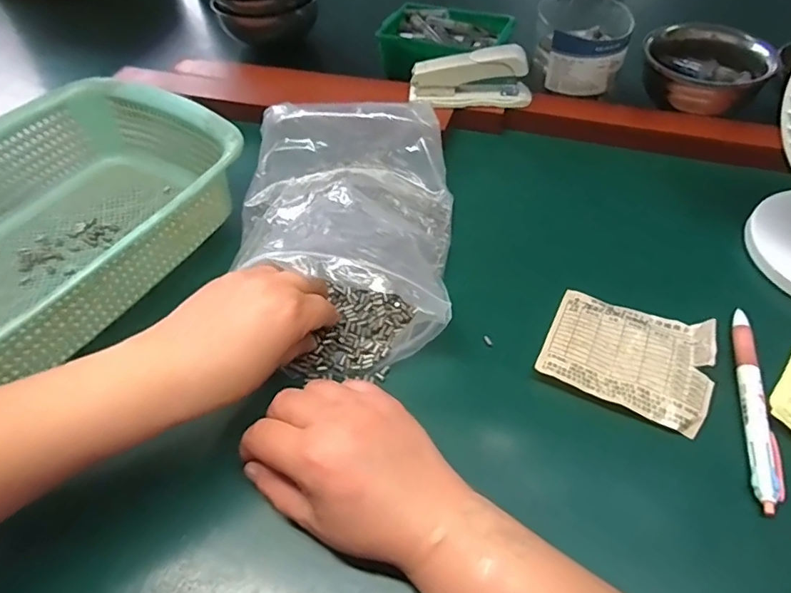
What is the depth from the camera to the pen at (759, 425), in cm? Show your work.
Edge pixels: (743, 311), (772, 516)
Actual span across the line of sight ≈ 13.3 cm
Span in pixels = √((772 − 743)² + (516 − 311)²) = 207 px
Focal length ≈ 530 px
Distance = focal length × actual span / span in pixels = 530 × 13.3 / 207 = 34.1 cm
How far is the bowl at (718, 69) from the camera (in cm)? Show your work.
Edge pixels: (643, 68), (778, 68)
Actual span across the line of sight ≈ 14.1 cm
Span in pixels = 778 − 643 = 135 px
Distance = focal length × actual span / span in pixels = 530 × 14.1 / 135 = 55.4 cm
